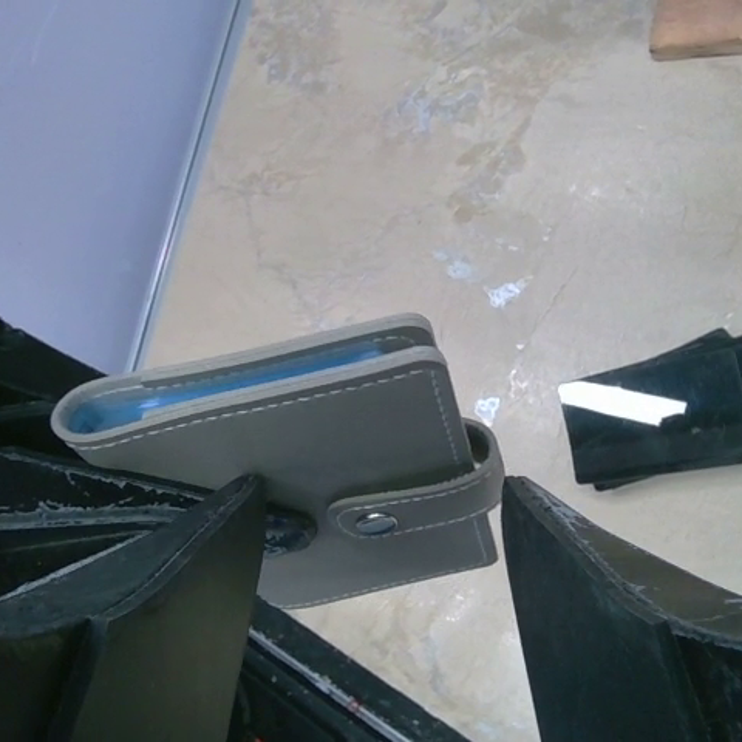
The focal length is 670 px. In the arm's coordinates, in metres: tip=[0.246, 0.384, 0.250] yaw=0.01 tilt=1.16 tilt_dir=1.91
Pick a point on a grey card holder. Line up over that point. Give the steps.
Grey card holder: pixel (319, 413)
Going straight down, the gripper lands at: (396, 500)
Error right in the picture ≈ 0.004 m
Error up in the picture ≈ 0.015 m
Picture right, in the arm's axes = (cos(yaw), sin(yaw)) = (cos(0.01), sin(0.01)) = (1.000, 0.010)
Picture up, in the arm's axes = (-sin(yaw), cos(yaw)) = (-0.010, 1.000)
Move = error right * picture right + error up * picture up = 0.004 * (1.000, 0.010) + 0.015 * (-0.010, 1.000) = (0.004, 0.015) m
Goal = tip + move = (0.246, 0.384) + (0.004, 0.015) = (0.250, 0.399) m
Distance to move = sqrt(0.004^2 + 0.015^2) = 0.016 m
Lined up already (within 0.02 m)? 0.016 < 0.02, so yes
